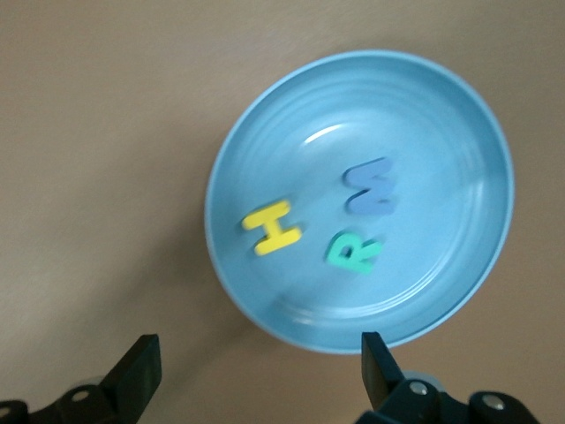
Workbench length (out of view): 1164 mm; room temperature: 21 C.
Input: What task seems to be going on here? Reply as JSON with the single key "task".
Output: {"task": "moving toy letters on or off a plate"}
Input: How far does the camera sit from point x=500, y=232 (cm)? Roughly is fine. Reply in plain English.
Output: 22 centimetres from the camera.
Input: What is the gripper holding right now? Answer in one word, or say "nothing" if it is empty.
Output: Nothing
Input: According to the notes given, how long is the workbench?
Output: The workbench is 1164 mm long.
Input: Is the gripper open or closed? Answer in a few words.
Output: It is open.
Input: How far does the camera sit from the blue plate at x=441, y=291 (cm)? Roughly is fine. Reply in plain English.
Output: I'd say 24 centimetres.
